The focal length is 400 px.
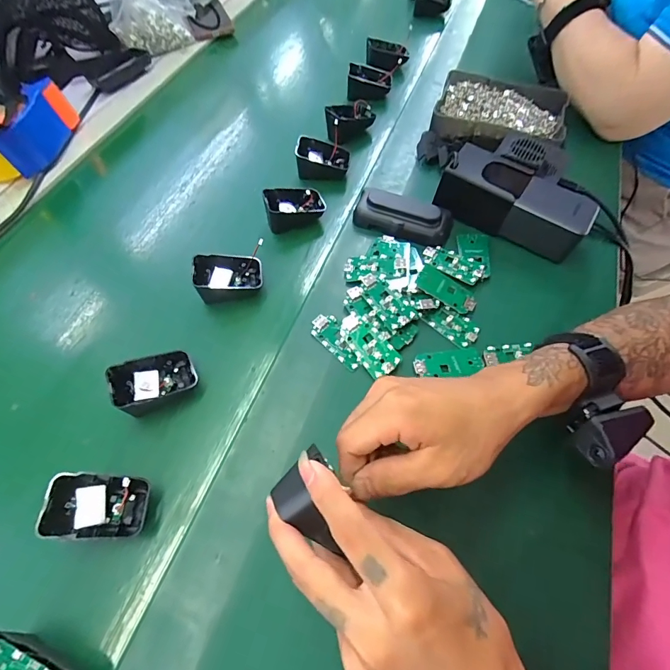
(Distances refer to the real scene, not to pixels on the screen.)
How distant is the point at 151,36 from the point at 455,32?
1.782 feet

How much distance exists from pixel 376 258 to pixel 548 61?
0.424 meters

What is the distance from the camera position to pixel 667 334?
31.5 centimetres

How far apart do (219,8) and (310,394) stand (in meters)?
0.889

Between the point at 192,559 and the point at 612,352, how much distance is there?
342mm

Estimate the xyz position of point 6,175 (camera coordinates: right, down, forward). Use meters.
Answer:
(-0.436, -0.212, 0.507)

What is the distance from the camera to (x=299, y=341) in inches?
15.09

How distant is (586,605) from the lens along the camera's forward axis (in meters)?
0.282

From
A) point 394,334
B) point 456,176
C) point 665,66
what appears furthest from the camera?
point 665,66

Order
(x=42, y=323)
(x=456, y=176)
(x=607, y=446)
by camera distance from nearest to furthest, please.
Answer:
(x=607, y=446)
(x=456, y=176)
(x=42, y=323)

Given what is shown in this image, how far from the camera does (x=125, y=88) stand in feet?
2.133

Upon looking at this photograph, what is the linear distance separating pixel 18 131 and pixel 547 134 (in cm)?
68.9

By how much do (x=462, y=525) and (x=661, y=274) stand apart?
688 mm

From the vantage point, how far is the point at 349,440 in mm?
250

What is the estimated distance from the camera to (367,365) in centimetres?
36.9

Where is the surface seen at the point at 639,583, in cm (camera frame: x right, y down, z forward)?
(25.5, 20.7, 35.1)

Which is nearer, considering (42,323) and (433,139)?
(433,139)

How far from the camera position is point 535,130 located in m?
0.515

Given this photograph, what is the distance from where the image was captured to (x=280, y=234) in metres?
0.472

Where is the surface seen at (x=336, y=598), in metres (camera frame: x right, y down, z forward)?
(0.001, 0.131, 0.204)

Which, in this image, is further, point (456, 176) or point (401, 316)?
point (456, 176)

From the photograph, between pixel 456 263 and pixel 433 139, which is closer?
pixel 456 263

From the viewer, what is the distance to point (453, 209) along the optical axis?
456 mm
